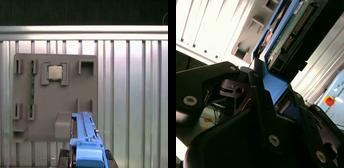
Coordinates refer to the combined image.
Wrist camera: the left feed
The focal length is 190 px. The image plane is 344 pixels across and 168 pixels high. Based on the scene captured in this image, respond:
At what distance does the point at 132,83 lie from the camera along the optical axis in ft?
1.598

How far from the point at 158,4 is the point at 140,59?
1.023 metres

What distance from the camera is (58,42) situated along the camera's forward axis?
18.60 inches

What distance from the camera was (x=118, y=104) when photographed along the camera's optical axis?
0.487m

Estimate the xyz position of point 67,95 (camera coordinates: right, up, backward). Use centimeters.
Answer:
(-4.1, -2.9, -47.1)

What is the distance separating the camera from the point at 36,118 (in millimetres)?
469

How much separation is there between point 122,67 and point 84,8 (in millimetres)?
925

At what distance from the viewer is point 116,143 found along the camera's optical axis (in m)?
0.491

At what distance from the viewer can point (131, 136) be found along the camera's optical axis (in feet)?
1.616

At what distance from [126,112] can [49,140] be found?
204mm

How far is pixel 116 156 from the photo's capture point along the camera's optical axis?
49.3 cm

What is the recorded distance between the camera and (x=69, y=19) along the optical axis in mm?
1274

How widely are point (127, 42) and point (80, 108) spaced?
20.4 centimetres

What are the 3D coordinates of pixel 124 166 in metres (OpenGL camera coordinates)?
(0.101, -0.208, -0.494)

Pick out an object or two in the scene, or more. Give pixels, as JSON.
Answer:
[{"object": "blue side rail", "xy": [86, 137]}]

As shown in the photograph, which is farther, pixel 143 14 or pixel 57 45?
pixel 143 14

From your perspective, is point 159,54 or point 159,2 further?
point 159,2
